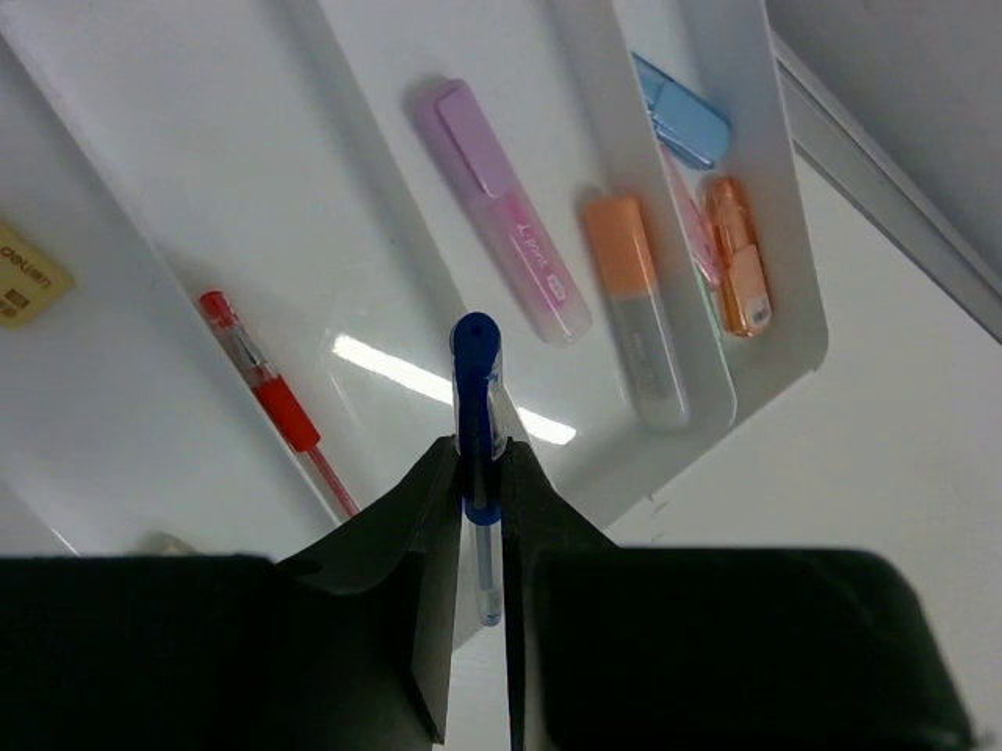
For a narrow frame that holds only half the photo, left or right, which half should go in so the red pen near (270, 387) is excluded? right
A point one quarter of the way from the blue pen near (475, 343) toward the red pen near (270, 387) lies on which side of the blue pen near (475, 343), right or left? left
Which side edge of the image, left or right, would the white tray near (245, 129) reach first if pushed sideways along the shortest route out? left
A robot ignoring depth compares the image sizes of the blue pen near (475, 343) and the red pen near (270, 387). Would it overestimate or underestimate the true size of the red pen near (270, 387) relative to the blue pen near (475, 343)? underestimate
Which of the image's two halves, left or right, should you print if you want the part of the white tray near (245, 129) out of the print? right
